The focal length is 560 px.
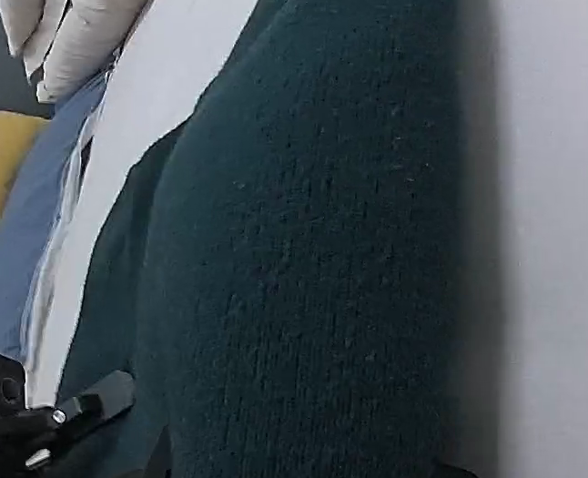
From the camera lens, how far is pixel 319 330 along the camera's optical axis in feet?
0.326

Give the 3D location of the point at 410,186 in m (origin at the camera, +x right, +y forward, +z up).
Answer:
(0.024, 0.114, 0.011)

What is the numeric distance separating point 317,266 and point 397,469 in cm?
4.0

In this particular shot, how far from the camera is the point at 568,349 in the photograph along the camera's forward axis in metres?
0.094

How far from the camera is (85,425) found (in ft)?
0.801

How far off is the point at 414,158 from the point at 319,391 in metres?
0.052

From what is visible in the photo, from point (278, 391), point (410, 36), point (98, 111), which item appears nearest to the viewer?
point (278, 391)

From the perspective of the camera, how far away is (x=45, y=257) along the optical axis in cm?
95.0

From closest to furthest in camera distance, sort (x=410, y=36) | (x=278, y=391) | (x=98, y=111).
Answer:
(x=278, y=391)
(x=410, y=36)
(x=98, y=111)

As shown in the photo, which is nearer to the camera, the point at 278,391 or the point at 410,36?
the point at 278,391

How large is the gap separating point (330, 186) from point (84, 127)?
1.054 m

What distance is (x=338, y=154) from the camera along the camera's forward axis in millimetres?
111

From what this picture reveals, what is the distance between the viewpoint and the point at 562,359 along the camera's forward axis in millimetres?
95

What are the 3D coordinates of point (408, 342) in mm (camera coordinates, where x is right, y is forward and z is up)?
(22, 103, -19)

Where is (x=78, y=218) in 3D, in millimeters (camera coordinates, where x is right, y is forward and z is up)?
(-336, 837, 37)

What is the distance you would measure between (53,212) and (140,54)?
0.399 metres

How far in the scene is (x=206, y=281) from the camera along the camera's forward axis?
10.8cm

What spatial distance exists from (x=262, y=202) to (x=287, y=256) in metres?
0.012

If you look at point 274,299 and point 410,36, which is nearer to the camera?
point 274,299

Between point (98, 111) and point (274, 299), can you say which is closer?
point (274, 299)

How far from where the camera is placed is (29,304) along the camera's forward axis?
950 mm

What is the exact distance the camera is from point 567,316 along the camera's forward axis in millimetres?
97

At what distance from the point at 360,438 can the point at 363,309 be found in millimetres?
24
